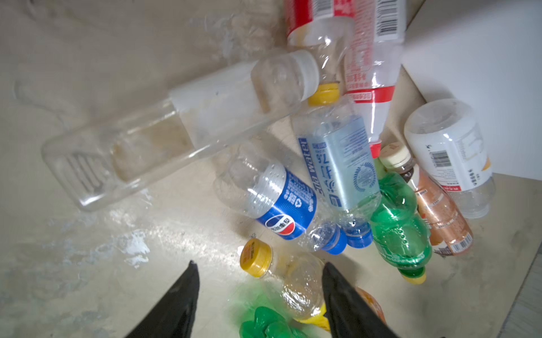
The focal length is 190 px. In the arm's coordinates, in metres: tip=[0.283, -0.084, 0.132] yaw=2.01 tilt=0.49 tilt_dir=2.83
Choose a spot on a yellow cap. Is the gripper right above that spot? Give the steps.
Yellow cap: at (257, 255)
Going straight down, the gripper lands at: (225, 201)
Offset right in the picture ~ 0.021 m
Offset up in the picture ~ -0.038 m
Picture right, in the arm's axes = (cos(yaw), sin(yaw)) = (cos(2.01), sin(2.01)) = (-0.425, 0.905)
Picture up, in the arm's axes = (-sin(yaw), cos(yaw)) = (-0.905, -0.425)
Move = offset right * picture right + offset up * picture up = 0.021 * (-0.425, 0.905) + (-0.038) * (-0.905, -0.425) = (0.025, 0.035) m
Goal = tip + move = (0.283, -0.084) + (0.025, 0.035) = (0.308, -0.049) m
Length of the move = sqrt(0.025**2 + 0.035**2) = 0.043 m
Lined up (within 0.02 m)? 0.043 >= 0.02, so no
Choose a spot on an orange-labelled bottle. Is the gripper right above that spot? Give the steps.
Orange-labelled bottle: at (450, 238)
Going straight down, the gripper lands at: (225, 201)
Offset right in the picture ~ 0.276 m
Offset up in the picture ~ -0.057 m
Picture right, in the arm's axes = (cos(yaw), sin(yaw)) = (cos(2.01), sin(2.01)) = (-0.425, 0.905)
Picture up, in the arm's axes = (-sin(yaw), cos(yaw)) = (-0.905, -0.425)
Move = offset right * picture right + offset up * picture up = 0.276 * (-0.425, 0.905) + (-0.057) * (-0.905, -0.425) = (-0.066, 0.274) m
Goal = tip + move = (0.283, -0.084) + (-0.066, 0.274) = (0.217, 0.190) m
Length of the move = sqrt((-0.066)**2 + 0.274**2) = 0.282 m
Lined up (within 0.02 m)? 0.282 >= 0.02, so no
